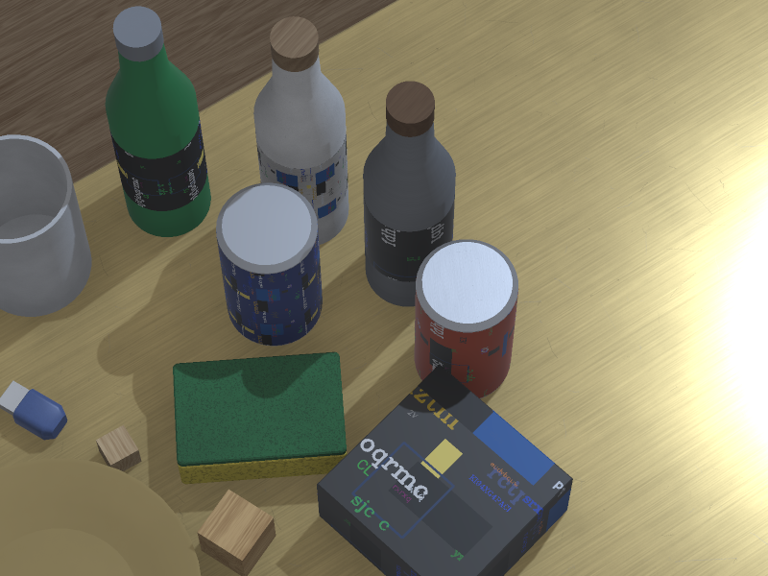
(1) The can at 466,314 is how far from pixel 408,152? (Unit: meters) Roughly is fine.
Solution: Approx. 0.1 meters.
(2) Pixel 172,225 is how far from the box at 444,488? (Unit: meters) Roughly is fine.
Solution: Approx. 0.3 meters.
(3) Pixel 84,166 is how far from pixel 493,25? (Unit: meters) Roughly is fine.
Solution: Approx. 0.7 meters.
